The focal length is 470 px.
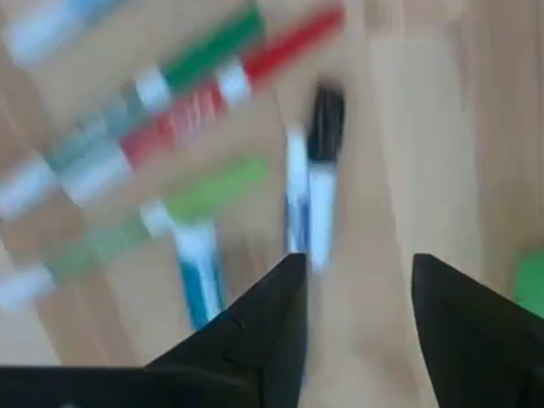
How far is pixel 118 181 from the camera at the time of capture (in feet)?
0.683

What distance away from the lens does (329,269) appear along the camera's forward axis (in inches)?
9.05

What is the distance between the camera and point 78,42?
18.7cm

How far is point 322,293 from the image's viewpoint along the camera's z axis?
234 mm

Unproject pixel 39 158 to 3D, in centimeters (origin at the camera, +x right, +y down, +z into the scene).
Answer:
(-9.6, -1.9, 20.2)

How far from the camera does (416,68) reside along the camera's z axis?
0.646 feet

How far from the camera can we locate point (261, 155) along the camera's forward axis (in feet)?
0.680

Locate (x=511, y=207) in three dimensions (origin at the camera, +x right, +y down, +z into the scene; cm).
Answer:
(12.1, 0.2, 22.4)

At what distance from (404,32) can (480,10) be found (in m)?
0.035

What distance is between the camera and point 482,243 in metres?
0.230

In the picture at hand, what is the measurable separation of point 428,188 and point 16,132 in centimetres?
18.1

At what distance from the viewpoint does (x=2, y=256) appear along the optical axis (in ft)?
0.713

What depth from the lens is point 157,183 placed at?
209 millimetres

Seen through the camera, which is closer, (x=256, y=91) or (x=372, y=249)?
(x=256, y=91)

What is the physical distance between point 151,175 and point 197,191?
0.021 meters

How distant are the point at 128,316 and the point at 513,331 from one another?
0.653 feet

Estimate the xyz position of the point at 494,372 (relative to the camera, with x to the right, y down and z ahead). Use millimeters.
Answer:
(32, 24, 65)

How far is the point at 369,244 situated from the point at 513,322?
0.159 m

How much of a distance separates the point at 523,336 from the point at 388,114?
0.502ft

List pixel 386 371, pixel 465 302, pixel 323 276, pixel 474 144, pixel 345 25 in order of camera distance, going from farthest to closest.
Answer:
pixel 386 371 → pixel 323 276 → pixel 474 144 → pixel 345 25 → pixel 465 302

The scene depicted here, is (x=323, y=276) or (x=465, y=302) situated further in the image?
(x=323, y=276)

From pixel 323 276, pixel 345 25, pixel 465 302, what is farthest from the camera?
pixel 323 276

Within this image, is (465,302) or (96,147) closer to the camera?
(465,302)
